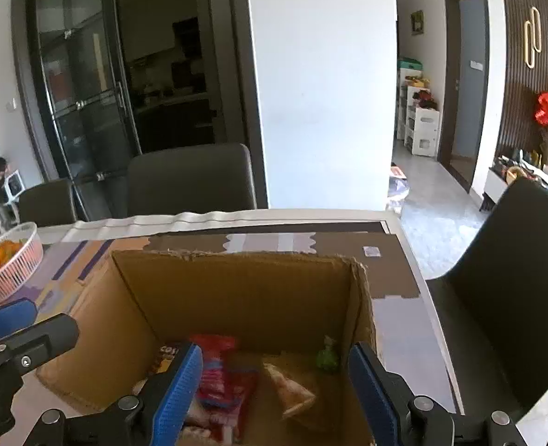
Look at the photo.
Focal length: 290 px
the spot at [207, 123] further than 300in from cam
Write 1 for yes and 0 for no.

0

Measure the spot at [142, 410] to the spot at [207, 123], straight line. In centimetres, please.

roughly 342cm

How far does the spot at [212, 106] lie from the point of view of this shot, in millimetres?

About 1494mm.

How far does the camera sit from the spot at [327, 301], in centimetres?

About 24cm.

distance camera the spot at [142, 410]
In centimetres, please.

6cm, roughly.

